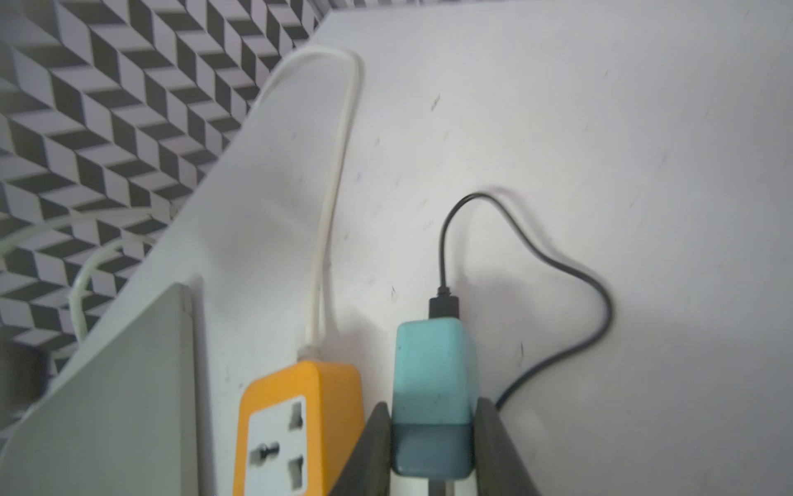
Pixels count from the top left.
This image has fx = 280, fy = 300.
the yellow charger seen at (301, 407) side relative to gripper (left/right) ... left
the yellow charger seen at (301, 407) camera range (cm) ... 11.8
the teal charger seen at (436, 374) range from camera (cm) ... 9.1
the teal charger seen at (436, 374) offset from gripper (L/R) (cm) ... 0.3 to the right
